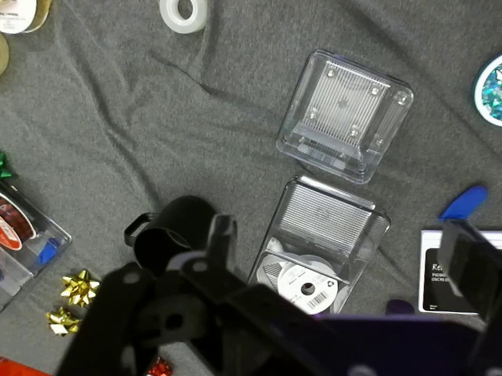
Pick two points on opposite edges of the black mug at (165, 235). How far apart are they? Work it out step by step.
True span ≈ 12.0 cm
Edges: (134, 254), (212, 207)
Span in the image = sqrt((212 - 134)^2 + (254 - 207)^2) = 91 px
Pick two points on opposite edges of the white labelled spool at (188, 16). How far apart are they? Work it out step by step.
True span ≈ 5.2 cm
Edges: (162, 16), (206, 16)
Span in the image = 206 - 162 = 44 px
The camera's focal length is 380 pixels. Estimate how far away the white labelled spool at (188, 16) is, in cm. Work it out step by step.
Depth = focal length * true span / span in the image = 380 * 5.2 / 44 = 44.9 cm
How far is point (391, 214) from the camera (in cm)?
49.7
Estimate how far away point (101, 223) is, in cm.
60.9
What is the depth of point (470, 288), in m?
0.137
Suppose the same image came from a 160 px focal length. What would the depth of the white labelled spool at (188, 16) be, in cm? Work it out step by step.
Depth = focal length * true span / span in the image = 160 * 5.2 / 44 = 18.9 cm
